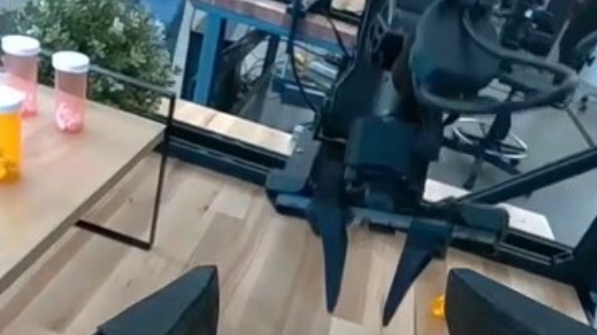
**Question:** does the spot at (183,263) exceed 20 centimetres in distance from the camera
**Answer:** yes

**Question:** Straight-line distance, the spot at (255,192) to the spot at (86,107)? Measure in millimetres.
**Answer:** ~279 millimetres

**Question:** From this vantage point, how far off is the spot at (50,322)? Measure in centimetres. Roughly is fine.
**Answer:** ~44 centimetres

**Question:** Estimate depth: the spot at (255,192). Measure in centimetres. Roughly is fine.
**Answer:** ~70 centimetres

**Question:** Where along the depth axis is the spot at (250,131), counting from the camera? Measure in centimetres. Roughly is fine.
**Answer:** ~85 centimetres

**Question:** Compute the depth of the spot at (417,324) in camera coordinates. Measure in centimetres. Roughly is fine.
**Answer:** ~55 centimetres

